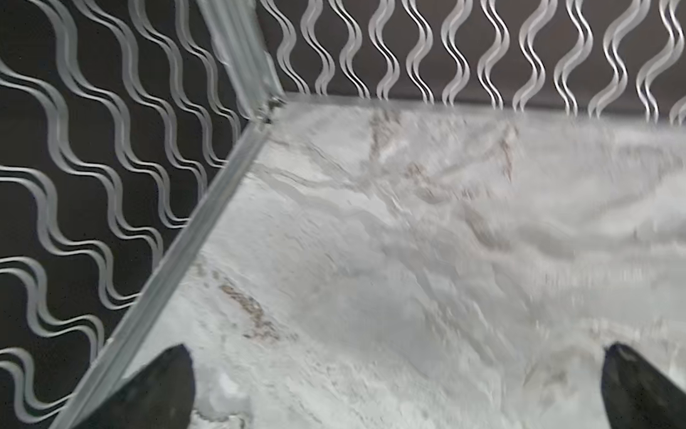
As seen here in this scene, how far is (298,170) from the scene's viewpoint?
1.425 feet

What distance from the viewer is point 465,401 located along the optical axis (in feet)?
0.915

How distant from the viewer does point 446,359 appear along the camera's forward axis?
296 millimetres

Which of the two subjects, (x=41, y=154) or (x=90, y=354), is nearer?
(x=41, y=154)

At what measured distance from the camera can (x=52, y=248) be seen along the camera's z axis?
35.5 cm

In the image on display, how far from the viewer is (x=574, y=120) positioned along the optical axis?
400 millimetres

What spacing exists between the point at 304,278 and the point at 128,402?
269mm

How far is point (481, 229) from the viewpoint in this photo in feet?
1.144

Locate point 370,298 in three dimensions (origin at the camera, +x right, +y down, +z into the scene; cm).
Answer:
(2.3, 5.8, 33.5)

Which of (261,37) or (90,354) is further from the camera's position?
(261,37)

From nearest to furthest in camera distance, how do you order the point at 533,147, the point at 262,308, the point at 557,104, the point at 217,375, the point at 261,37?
the point at 217,375
the point at 262,308
the point at 533,147
the point at 557,104
the point at 261,37

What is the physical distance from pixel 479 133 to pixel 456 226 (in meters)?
0.114

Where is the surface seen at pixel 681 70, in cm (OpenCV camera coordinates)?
(33.8, -13.1, 36.1)

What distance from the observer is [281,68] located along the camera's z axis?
1.728 ft

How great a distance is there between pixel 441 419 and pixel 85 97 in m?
0.344

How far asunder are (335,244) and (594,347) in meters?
0.207

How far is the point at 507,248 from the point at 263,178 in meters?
0.243

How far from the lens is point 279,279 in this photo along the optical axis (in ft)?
1.189

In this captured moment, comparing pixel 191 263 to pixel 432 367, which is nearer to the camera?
pixel 432 367

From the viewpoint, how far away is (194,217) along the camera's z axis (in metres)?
0.480

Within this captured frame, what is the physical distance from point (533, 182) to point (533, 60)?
13.6 cm

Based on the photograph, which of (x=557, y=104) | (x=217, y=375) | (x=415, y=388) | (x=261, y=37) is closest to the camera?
(x=415, y=388)

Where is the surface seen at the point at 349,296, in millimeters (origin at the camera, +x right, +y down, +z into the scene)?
(7, 57, 340)
